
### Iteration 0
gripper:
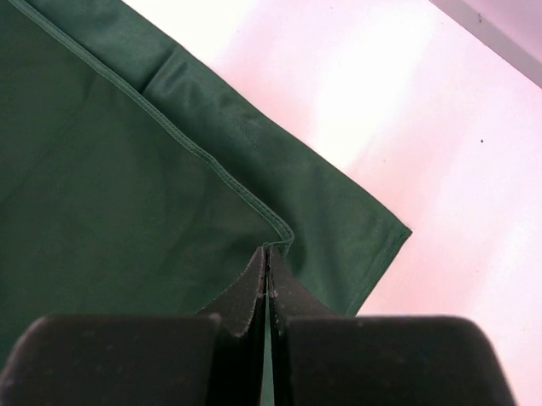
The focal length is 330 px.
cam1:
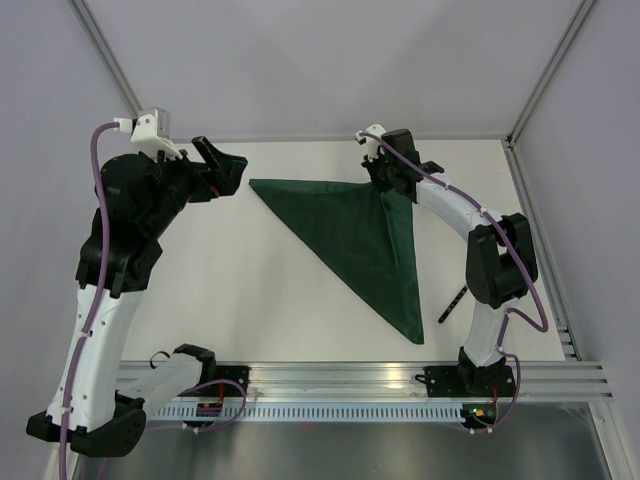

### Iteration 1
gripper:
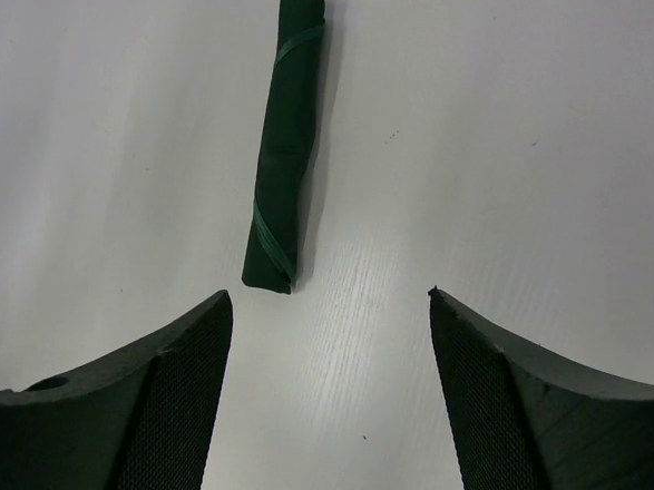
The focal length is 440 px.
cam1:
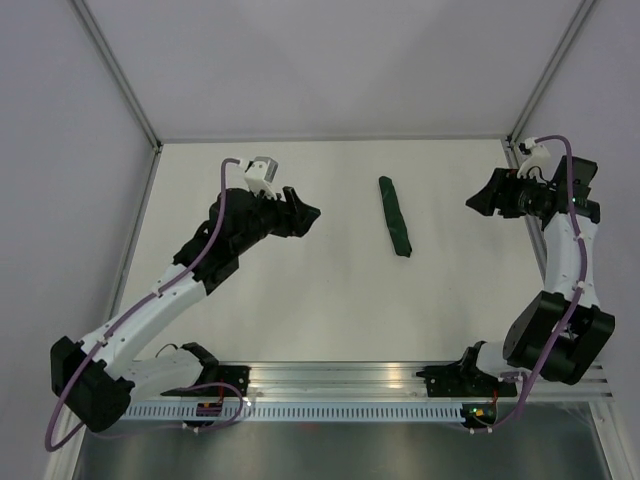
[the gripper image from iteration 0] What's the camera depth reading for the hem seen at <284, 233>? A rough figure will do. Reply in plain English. The depth is 11 inches.
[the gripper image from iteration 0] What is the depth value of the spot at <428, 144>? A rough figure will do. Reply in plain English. Around 12 inches.
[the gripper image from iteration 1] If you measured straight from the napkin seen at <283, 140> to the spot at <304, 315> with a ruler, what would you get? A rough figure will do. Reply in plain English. The distance is about 6 inches.
